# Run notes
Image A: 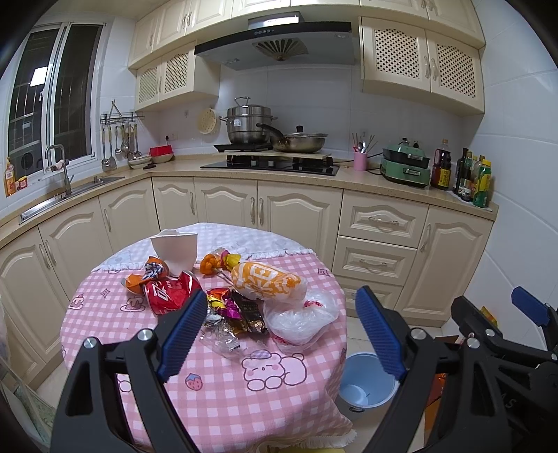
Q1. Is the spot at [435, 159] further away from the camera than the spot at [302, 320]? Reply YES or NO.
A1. YES

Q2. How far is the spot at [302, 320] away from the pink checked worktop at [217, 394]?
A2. 5.8 inches

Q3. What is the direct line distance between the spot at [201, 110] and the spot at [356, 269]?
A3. 66.9 inches

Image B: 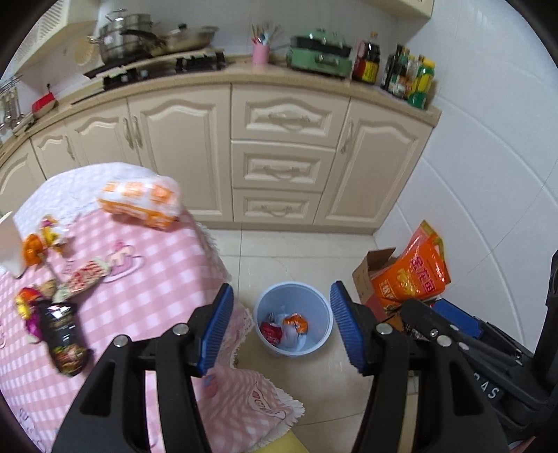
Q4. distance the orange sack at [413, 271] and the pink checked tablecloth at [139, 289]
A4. 35.0 inches

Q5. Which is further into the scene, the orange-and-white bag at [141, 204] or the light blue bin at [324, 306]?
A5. the light blue bin

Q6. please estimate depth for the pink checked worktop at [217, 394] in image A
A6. 7.5 inches

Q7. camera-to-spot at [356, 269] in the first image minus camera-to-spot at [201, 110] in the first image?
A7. -19.6 inches

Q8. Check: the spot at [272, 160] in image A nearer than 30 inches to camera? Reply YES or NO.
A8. NO

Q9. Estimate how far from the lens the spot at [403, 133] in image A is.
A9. 44.6 inches

